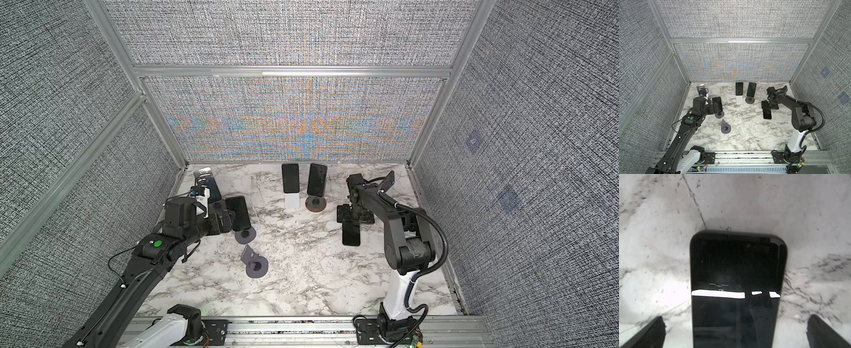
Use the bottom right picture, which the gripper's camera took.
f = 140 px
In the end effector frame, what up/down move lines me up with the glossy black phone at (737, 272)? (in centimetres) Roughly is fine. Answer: Up by 2 centimeters
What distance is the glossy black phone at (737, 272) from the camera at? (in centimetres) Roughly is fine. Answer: About 11 centimeters
